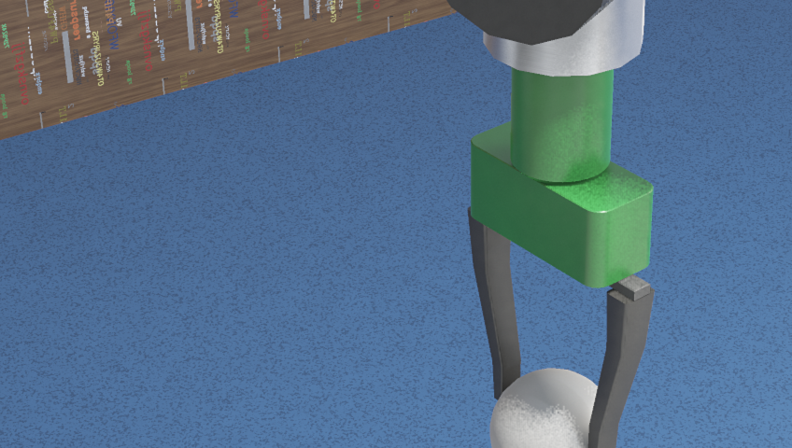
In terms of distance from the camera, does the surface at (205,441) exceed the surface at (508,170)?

yes

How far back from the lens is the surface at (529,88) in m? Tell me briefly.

The camera is 0.96 m from the surface at (529,88).

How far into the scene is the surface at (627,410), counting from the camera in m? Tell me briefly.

I'd estimate 2.97 m.

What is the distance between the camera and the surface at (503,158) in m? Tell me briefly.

1.01 m, roughly.

